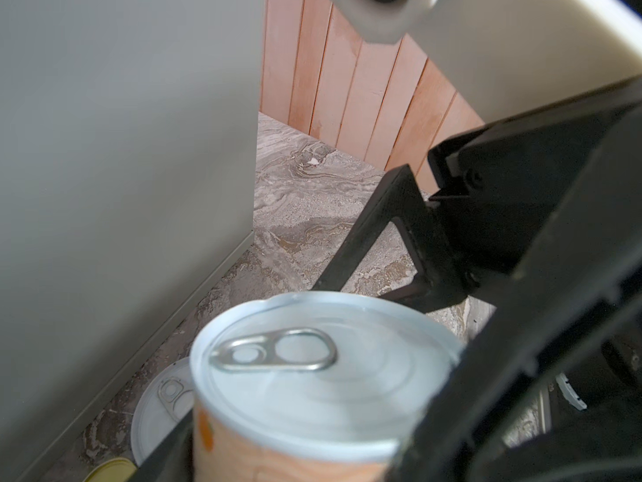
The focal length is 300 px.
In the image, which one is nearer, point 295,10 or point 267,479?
point 267,479

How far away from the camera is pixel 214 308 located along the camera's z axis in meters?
0.314

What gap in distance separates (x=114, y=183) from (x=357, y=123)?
52.4 cm

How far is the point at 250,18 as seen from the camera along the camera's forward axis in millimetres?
203

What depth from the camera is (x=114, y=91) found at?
0.143m

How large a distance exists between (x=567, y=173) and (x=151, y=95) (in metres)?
0.185

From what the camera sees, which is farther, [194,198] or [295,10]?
[295,10]

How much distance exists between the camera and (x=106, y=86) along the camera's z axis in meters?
0.138

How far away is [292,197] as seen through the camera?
0.456 m

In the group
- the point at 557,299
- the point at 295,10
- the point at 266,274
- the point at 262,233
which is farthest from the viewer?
the point at 295,10

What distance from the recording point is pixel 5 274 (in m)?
0.133

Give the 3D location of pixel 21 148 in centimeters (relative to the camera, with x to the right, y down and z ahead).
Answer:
(-11.8, -3.4, 11.9)

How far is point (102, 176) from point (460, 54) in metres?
0.171

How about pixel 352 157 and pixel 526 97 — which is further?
pixel 352 157

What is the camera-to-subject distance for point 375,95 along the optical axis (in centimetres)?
56.8

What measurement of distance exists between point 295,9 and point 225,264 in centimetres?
47.6

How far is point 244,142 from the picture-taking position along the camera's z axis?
0.865ft

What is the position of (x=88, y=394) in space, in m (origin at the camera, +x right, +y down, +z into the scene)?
(-0.170, 0.105, 0.219)

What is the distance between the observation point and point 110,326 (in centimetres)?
20.9

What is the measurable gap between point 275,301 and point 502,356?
0.063 m

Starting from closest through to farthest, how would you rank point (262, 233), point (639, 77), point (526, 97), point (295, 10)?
point (639, 77) < point (526, 97) < point (262, 233) < point (295, 10)

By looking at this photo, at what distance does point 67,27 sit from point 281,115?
23.31 inches

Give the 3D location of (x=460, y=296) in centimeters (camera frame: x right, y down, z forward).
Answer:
(6.8, 2.5, 14.4)
